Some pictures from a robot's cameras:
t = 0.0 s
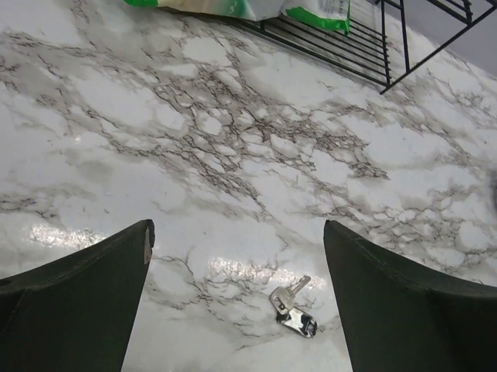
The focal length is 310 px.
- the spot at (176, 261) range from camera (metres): 0.281
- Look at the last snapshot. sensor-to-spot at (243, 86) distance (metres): 0.367
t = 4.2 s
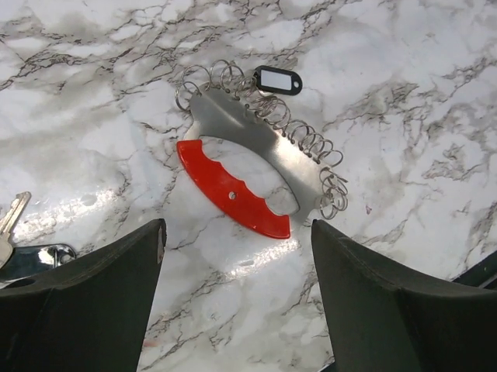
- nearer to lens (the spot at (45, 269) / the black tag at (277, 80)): spot at (45, 269)
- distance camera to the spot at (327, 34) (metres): 0.295
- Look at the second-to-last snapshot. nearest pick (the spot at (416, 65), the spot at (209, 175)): spot at (209, 175)
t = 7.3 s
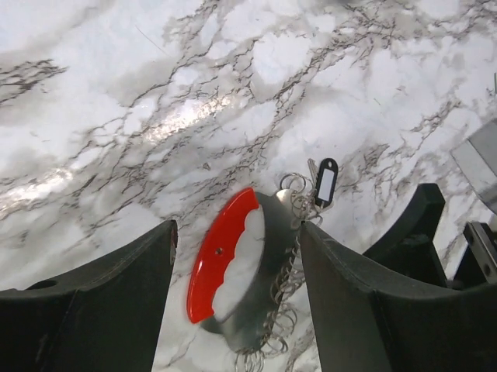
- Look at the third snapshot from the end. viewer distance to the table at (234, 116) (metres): 0.350
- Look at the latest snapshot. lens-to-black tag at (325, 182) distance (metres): 0.297
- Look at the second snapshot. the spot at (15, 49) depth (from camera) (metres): 0.208
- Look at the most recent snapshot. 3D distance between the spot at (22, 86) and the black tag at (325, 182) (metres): 0.250
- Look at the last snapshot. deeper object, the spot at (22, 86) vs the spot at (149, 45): spot at (149, 45)
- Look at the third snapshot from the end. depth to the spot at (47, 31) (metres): 0.294
